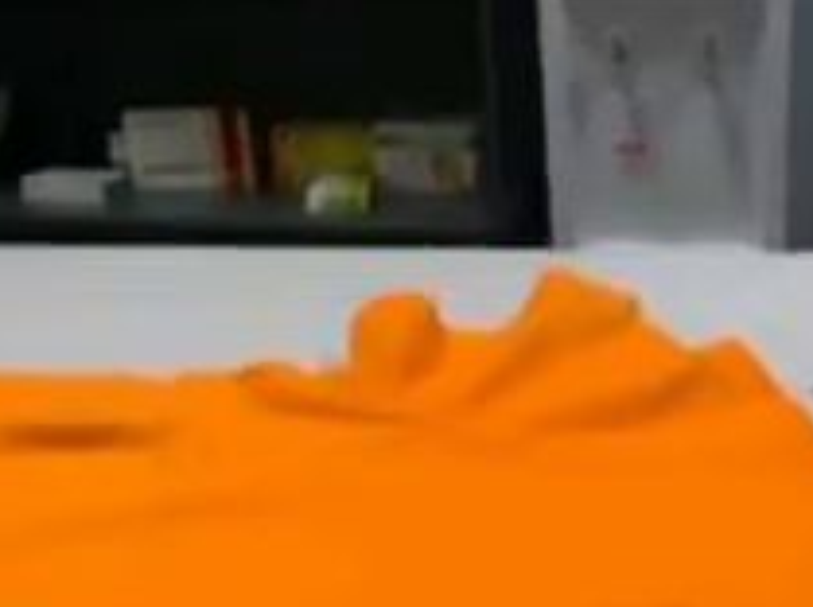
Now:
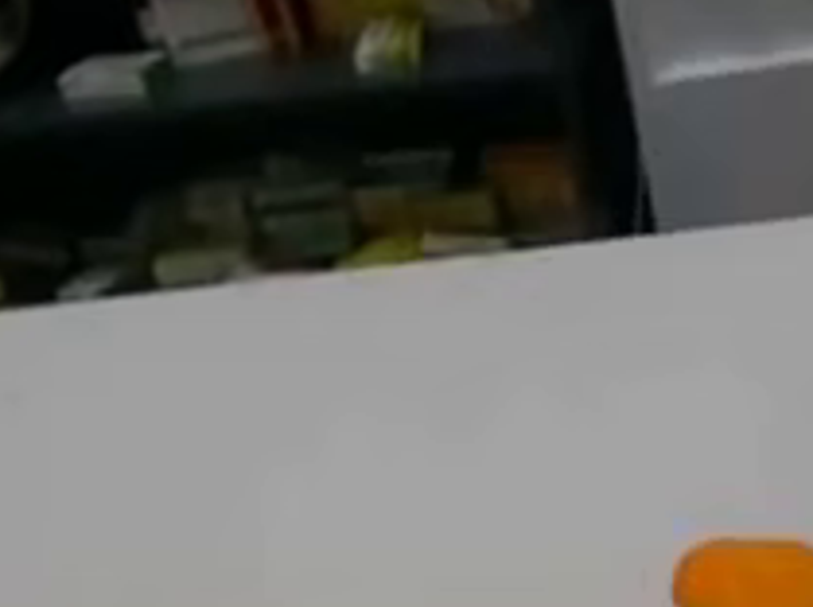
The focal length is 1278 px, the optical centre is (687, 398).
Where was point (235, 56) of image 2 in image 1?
[193, 186]
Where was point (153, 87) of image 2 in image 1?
[112, 200]
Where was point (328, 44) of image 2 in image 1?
[282, 187]
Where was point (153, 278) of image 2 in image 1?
hidden
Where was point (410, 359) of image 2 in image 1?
[345, 305]
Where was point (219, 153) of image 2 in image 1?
hidden
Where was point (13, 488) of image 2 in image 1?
[2, 350]
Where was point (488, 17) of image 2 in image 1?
[433, 184]
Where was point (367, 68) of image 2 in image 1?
[317, 208]
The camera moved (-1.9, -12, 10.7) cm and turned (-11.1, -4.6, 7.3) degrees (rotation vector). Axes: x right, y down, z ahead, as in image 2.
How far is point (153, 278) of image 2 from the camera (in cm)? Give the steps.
Same point in image 1: hidden, so can't triangulate
Depth by eye ≈ 191.0 cm
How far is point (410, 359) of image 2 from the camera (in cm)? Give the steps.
Same point in image 1: (345, 305)
Lens distortion: small
Without the rotation = (345, 305) rotated by (11.1, 4.6, -7.3) degrees = (419, 93)
Shift in y = 93 - 359 = -266 px
Pixels from centre = 93 - 398 = -305 px
Depth = (focal length · move down - pixels from centre · move ahead) / shift = (1278 · (-12) - (-305) · 10.7) / (-266) = (-15336 - (-3263.5)) / (-266) = -12072.5 / (-266) = 45.4 cm
